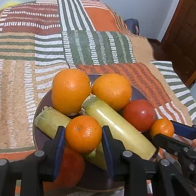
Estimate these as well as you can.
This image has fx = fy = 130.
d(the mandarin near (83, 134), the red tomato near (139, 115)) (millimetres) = 91
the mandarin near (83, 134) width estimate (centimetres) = 3.3
